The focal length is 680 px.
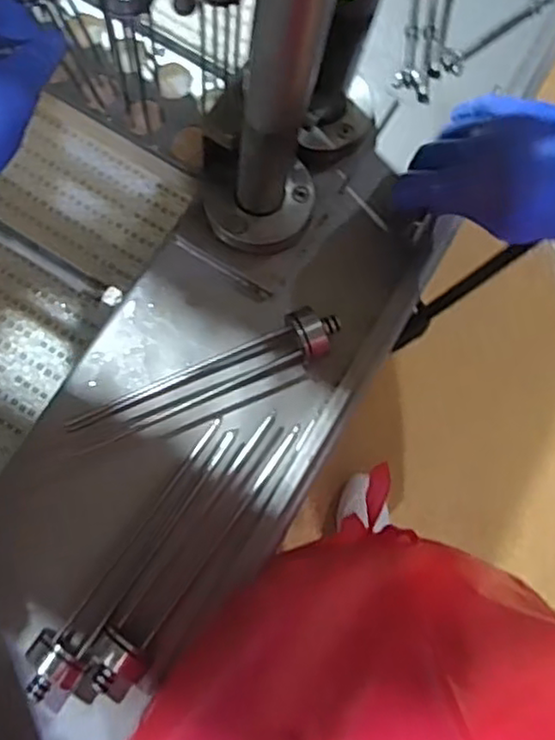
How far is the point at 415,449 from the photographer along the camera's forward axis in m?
1.486

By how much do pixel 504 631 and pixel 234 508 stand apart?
6.93 inches

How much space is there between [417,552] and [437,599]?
77 mm

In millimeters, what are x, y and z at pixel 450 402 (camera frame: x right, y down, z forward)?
(370, 68, 1500)

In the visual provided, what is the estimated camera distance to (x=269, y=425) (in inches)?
18.57

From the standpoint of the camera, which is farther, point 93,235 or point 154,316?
point 93,235

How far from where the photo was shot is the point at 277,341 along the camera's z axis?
0.480 meters

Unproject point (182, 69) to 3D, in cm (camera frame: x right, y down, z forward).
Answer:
(-7.7, -24.5, 53.9)

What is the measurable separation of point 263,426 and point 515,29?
0.393 m

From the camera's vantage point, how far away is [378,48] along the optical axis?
54.4 centimetres

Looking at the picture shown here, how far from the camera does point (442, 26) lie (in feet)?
1.823

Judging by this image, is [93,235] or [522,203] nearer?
[522,203]

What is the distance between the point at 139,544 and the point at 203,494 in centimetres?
5.1

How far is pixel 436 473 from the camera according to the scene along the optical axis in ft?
4.865

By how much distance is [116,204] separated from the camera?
665 mm

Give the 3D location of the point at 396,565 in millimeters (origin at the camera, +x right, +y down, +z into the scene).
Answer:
(72, 120, 434)

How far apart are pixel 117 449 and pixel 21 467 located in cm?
6.4

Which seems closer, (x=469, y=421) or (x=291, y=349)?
(x=291, y=349)

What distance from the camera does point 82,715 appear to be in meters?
0.432

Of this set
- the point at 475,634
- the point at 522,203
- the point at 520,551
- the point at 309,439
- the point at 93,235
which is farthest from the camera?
the point at 520,551

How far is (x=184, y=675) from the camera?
348mm

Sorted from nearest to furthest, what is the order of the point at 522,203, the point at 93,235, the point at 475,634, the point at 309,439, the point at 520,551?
the point at 475,634, the point at 522,203, the point at 309,439, the point at 93,235, the point at 520,551

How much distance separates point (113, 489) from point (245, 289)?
0.545 feet
